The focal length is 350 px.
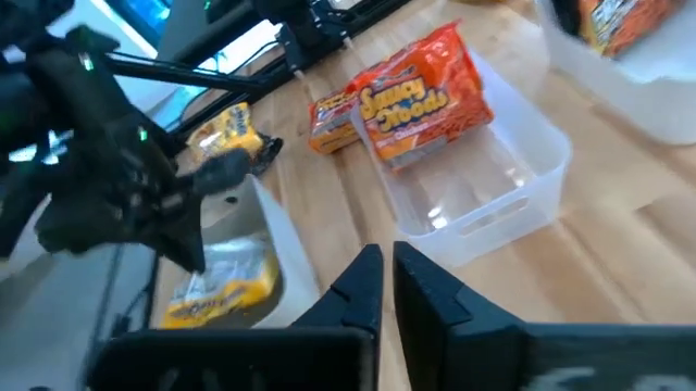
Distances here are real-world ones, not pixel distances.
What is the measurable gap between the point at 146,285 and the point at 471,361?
1.927ft

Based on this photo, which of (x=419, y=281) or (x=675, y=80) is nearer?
(x=419, y=281)

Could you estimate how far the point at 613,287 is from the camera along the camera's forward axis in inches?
10.10

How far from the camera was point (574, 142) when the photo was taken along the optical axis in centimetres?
33.3

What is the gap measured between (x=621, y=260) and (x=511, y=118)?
17.6 cm

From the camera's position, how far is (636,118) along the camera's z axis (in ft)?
0.996

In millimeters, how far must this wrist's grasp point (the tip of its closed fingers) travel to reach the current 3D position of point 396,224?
265

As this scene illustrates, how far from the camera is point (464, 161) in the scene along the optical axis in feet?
1.248

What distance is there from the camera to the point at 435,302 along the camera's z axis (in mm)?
67

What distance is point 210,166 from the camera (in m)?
0.279

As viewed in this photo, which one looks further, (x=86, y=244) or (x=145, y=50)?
(x=145, y=50)

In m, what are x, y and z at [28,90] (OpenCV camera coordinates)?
(-0.206, -0.066, 0.221)

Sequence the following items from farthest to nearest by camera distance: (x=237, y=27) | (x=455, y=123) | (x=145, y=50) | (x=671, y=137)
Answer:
(x=145, y=50) → (x=237, y=27) → (x=455, y=123) → (x=671, y=137)

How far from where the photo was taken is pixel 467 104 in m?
0.355

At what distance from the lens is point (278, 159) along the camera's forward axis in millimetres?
545

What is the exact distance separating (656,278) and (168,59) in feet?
3.386

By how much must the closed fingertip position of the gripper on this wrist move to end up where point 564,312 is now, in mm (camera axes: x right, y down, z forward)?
(147, 69, 154)

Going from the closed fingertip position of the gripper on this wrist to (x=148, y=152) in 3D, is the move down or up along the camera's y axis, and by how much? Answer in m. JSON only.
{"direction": "up", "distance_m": 0.053}

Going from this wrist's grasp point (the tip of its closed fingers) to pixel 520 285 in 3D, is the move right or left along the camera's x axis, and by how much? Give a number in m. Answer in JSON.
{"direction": "right", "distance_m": 0.125}

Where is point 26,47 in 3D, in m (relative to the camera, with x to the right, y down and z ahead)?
(-0.209, -0.094, 0.222)

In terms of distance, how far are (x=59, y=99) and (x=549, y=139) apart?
14.14 inches

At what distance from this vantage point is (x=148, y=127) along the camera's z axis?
28.7 cm

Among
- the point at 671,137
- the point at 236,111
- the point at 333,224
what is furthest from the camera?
the point at 236,111

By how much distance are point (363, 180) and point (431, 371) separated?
0.373 m

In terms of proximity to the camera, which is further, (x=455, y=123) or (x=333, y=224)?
(x=333, y=224)

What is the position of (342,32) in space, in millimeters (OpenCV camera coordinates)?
(-23, -294, 631)

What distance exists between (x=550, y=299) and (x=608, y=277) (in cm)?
4.4
